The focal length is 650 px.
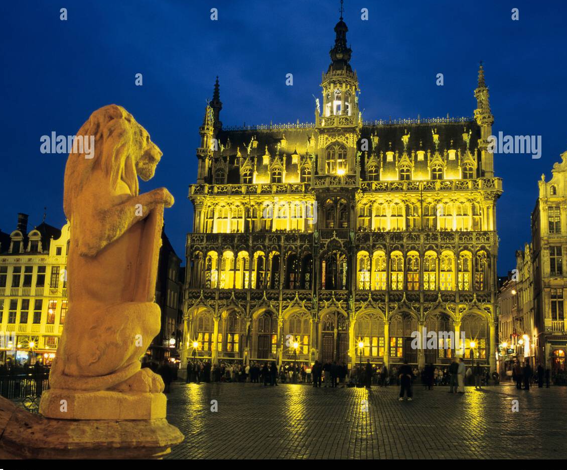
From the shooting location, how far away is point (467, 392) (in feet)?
116

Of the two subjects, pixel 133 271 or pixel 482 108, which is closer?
pixel 133 271

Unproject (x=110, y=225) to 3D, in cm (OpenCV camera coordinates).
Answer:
(-153, -9, 578)

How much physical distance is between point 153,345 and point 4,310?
550 inches

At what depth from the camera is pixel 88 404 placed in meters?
5.50

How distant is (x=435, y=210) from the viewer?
58.0 metres

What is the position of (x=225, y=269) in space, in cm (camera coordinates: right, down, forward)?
(-536, 315, 6006)

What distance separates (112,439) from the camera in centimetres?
534

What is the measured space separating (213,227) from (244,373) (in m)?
19.1

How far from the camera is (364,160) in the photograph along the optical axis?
2485 inches

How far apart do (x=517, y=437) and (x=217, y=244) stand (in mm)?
47306

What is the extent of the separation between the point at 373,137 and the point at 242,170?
13.1m

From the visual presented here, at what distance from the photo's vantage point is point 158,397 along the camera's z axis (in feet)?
18.9

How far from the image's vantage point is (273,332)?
57341 millimetres

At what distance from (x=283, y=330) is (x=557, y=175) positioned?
1122 inches

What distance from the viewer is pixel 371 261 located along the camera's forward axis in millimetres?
57399

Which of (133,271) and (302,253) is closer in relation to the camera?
(133,271)

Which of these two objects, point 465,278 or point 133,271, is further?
point 465,278

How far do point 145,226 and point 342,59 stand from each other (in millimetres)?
59212

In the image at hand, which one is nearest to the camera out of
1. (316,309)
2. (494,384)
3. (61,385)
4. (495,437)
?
(61,385)

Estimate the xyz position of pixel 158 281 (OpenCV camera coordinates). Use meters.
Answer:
(-13.17, 4.90, 69.27)

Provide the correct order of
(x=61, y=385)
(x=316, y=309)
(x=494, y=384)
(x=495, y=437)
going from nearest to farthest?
(x=61, y=385)
(x=495, y=437)
(x=494, y=384)
(x=316, y=309)

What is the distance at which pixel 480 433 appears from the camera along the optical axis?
48.7 feet
